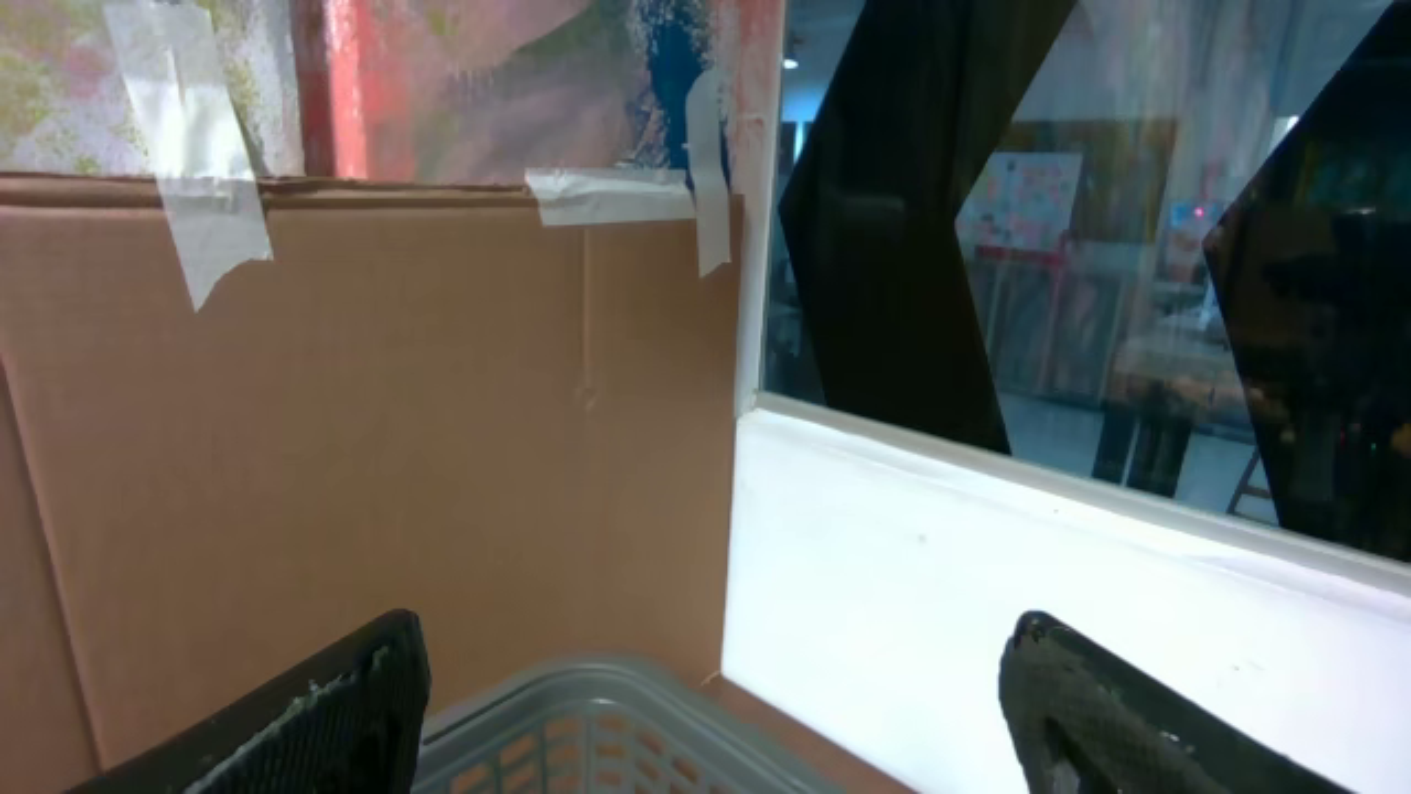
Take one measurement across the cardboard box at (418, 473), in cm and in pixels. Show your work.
Physical size ≈ 60.3 cm
Edges: (29, 473), (730, 473)
Size in pixels = 730 − 29 = 701 px
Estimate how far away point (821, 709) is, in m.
0.830
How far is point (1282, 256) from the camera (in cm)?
52.0
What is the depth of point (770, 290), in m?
0.830
